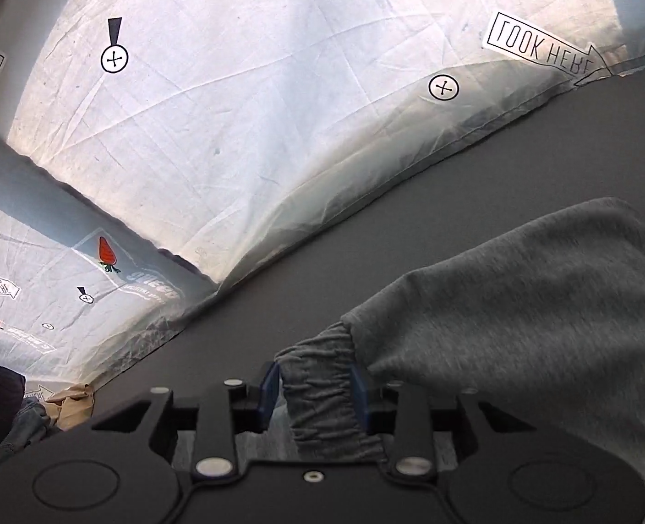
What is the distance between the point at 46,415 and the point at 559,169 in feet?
3.236

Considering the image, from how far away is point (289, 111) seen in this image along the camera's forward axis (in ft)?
0.950

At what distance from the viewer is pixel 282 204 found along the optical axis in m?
0.371

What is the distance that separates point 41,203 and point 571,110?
0.584 metres

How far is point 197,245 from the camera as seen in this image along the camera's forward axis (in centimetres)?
39.5

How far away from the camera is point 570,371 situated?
0.113 meters

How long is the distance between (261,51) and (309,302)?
0.235 meters

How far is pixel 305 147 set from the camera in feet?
1.064

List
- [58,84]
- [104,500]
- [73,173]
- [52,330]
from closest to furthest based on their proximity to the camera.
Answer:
[104,500] → [58,84] → [73,173] → [52,330]

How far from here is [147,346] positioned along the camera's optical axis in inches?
21.36

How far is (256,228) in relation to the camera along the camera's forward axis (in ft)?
1.271

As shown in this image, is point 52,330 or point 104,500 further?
point 52,330

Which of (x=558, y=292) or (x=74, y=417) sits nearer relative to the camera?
(x=558, y=292)

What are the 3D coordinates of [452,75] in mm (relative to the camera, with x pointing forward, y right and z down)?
(283, 127, -185)

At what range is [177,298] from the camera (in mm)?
496

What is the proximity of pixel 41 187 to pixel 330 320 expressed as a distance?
0.367 m

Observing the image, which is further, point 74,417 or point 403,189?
point 74,417

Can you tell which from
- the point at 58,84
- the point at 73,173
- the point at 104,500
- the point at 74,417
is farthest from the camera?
the point at 74,417

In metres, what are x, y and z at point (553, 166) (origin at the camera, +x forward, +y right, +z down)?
(0.223, 0.186, -0.080)

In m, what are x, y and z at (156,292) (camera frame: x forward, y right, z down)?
(0.484, -0.257, 0.044)

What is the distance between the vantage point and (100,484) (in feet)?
0.135

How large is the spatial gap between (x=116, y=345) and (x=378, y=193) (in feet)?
1.961

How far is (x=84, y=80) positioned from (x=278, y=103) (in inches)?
7.39
